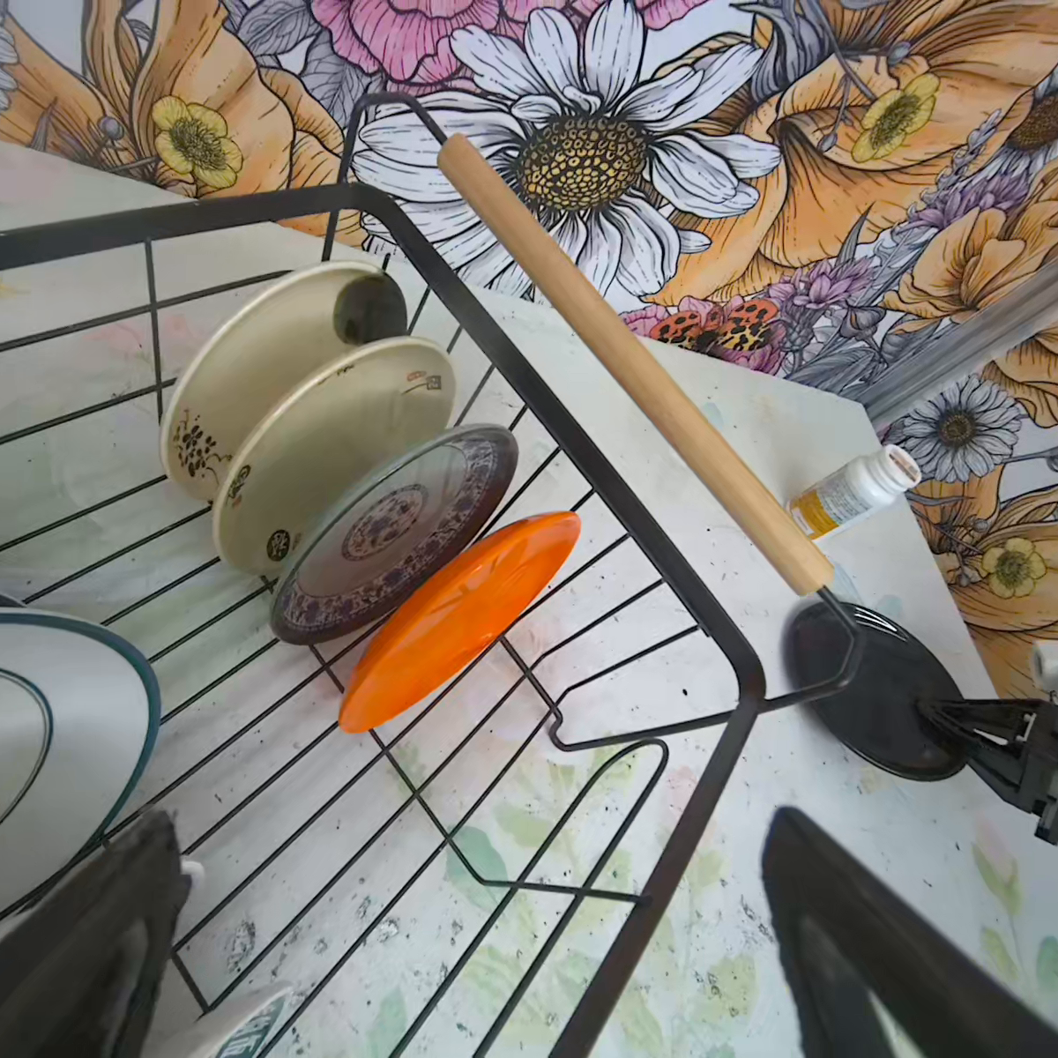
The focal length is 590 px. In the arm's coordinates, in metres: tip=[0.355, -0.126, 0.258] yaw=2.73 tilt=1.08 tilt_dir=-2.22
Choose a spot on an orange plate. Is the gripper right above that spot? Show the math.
Orange plate: at (464, 607)
Going straight down, the gripper lands at: (261, 895)
Gap right in the image ≈ 0.055 m
Gap up in the image ≈ 0.101 m
Image right, in the arm's axes = (cos(yaw), sin(yaw)) = (cos(2.73), sin(2.73)) = (-0.916, 0.400)
Image up, in the arm's axes = (-sin(yaw), cos(yaw)) = (-0.400, -0.916)
Move = gap right × image right + gap up × image up = 0.055 × (-0.916, 0.400) + 0.101 × (-0.400, -0.916) = (-0.091, -0.071) m
Target = tip + move = (0.355, -0.126) + (-0.091, -0.071) = (0.264, -0.197) m
Distance to move = √((-0.091)² + (-0.071)²) = 0.115 m
Lined up (within 0.02 m)? 0.115 ≥ 0.02, so no
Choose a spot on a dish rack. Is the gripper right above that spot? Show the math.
Dish rack: at (323, 938)
Going straight down, the gripper lands at: (261, 895)
Gap right in the image ≈ 0.031 m
Gap up in the image ≈ -0.017 m
Image right, in the arm's axes = (cos(yaw), sin(yaw)) = (cos(2.73), sin(2.73)) = (-0.916, 0.400)
Image up, in the arm's axes = (-sin(yaw), cos(yaw)) = (-0.400, -0.916)
Move = gap right × image right + gap up × image up = 0.031 × (-0.916, 0.400) + (-0.017) × (-0.400, -0.916) = (-0.022, 0.028) m
Target = tip + move = (0.355, -0.126) + (-0.022, 0.028) = (0.333, -0.098) m
Distance to move = √((-0.022)² + 0.028²) = 0.036 m
Lined up (within 0.02 m)? 0.036 ≥ 0.02, so no
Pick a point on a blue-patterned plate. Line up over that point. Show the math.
Blue-patterned plate: at (422, 504)
Going straight down, the gripper lands at: (261, 895)
Gap right in the image ≈ 0.040 m
Gap up in the image ≈ 0.158 m
Image right, in the arm's axes = (cos(yaw), sin(yaw)) = (cos(2.73), sin(2.73)) = (-0.916, 0.400)
Image up, in the arm's axes = (-sin(yaw), cos(yaw)) = (-0.400, -0.916)
Move = gap right × image right + gap up × image up = 0.040 × (-0.916, 0.400) + 0.158 × (-0.400, -0.916) = (-0.100, -0.129) m
Target = tip + move = (0.355, -0.126) + (-0.100, -0.129) = (0.255, -0.255) m
Distance to move = √((-0.100)² + (-0.129)²) = 0.163 m
Already lined up (within 0.02 m)? 0.163 ≥ 0.02, so no
